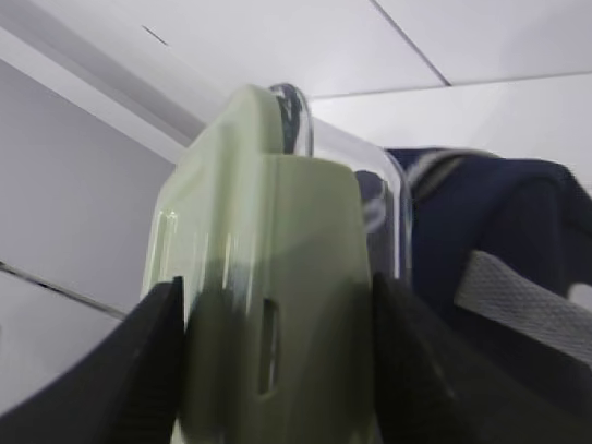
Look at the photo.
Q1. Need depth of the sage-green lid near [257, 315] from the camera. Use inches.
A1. 4.1 in

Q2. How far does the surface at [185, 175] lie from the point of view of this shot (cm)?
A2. 16.5 cm

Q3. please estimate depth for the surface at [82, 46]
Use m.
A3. 0.863 m

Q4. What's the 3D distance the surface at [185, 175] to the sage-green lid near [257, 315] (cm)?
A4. 7.4 cm

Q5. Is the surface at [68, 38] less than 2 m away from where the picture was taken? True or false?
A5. True

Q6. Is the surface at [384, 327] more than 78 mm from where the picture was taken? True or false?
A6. True

